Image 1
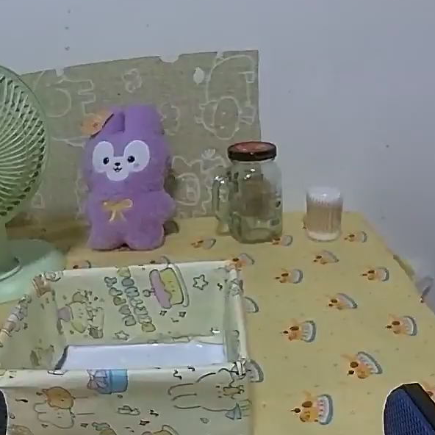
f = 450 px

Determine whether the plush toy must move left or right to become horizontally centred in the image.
right

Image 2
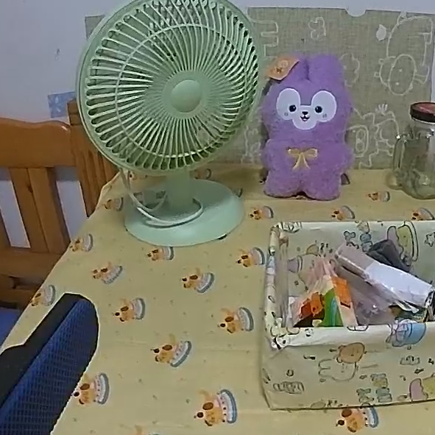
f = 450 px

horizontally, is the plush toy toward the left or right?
right

